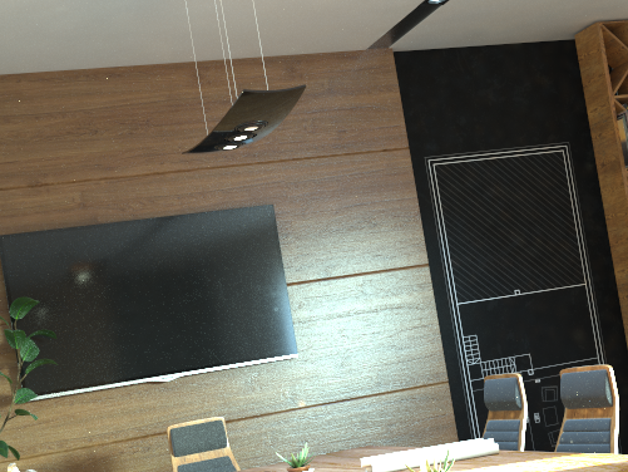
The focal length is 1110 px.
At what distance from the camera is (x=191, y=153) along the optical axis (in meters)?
6.02

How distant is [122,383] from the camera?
305 inches

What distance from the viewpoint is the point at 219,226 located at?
8.20 metres

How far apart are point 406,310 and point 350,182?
109 centimetres

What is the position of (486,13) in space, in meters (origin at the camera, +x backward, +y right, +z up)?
(-8.51, 1.28, 1.64)

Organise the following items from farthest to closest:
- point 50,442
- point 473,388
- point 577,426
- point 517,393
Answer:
point 473,388 → point 50,442 → point 517,393 → point 577,426

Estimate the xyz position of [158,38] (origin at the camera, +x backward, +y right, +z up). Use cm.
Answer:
(-772, -106, 134)

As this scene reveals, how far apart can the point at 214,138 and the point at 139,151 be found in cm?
271

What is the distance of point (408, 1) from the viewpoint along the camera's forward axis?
25.9 feet

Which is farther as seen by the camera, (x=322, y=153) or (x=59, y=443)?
(x=322, y=153)

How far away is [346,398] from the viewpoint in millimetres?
8390

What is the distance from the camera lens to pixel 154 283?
26.1 ft

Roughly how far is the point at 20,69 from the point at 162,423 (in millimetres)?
2673

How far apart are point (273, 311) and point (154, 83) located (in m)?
1.89

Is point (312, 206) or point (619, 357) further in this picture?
point (619, 357)

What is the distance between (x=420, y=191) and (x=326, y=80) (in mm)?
1154

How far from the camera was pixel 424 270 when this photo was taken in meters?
8.79

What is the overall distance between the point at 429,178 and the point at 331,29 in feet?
5.05

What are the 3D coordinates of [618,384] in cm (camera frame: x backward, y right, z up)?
(-935, 257, -126)

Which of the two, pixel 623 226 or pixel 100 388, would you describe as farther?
pixel 623 226

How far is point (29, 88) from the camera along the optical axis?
795cm

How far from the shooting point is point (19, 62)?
770 centimetres

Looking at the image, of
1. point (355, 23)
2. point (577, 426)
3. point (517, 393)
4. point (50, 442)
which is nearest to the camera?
point (577, 426)
